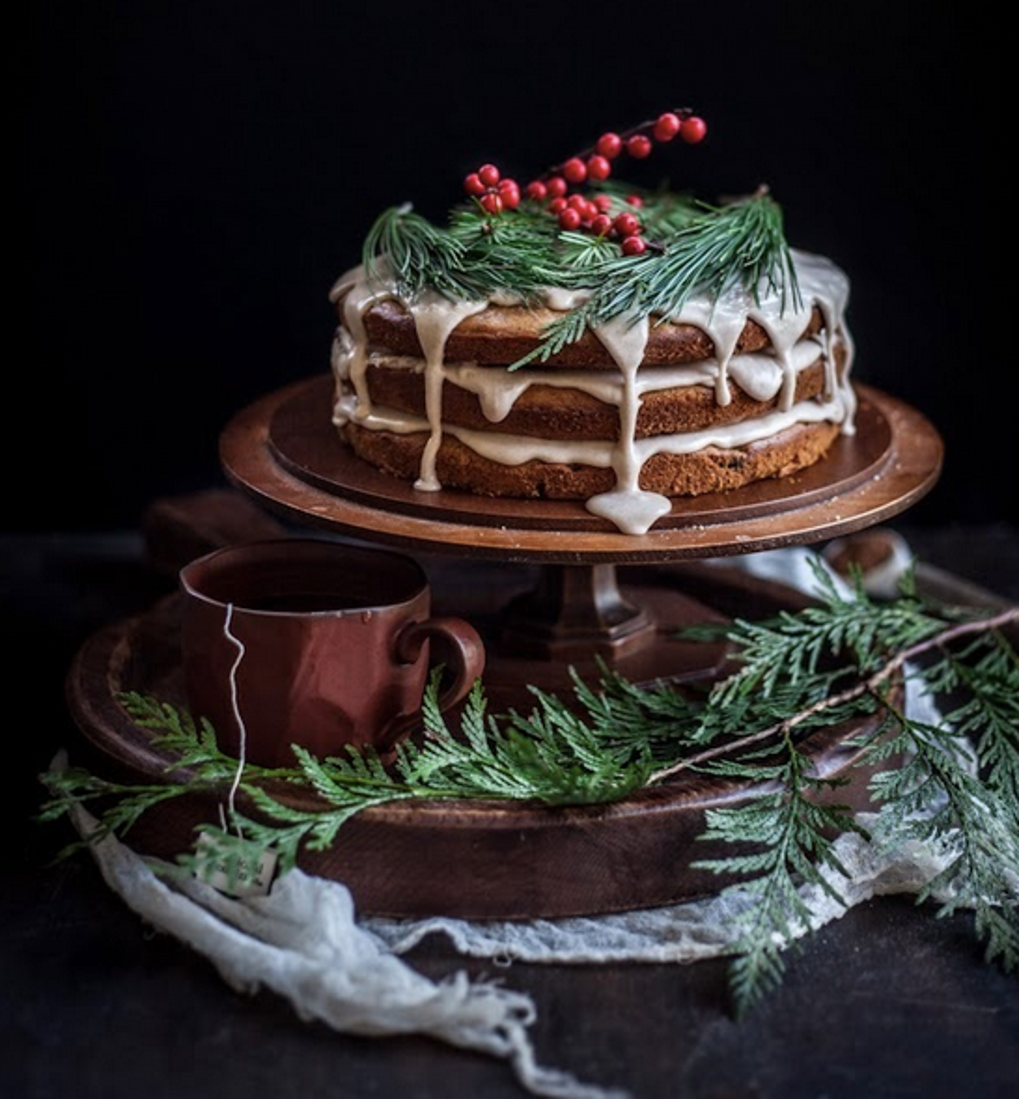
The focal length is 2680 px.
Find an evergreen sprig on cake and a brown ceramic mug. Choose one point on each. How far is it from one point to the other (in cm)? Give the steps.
Evergreen sprig on cake: pixel (590, 241), depth: about 107.1 cm
Brown ceramic mug: pixel (314, 646), depth: about 99.9 cm
Offset across the image: about 19.1 cm
Depth offset = 107.1 - 99.9 = 7.2 cm
Distance = sqrt(offset across the image^2 + depth offset^2) = sqrt(19.1^2 + 7.2^2) = 20.4 cm
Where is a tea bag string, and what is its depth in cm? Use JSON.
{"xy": [236, 717], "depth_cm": 100.9}
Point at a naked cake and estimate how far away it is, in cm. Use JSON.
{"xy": [592, 342], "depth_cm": 103.0}
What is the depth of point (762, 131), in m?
1.396
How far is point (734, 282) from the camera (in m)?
1.060
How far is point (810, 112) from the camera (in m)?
1.392
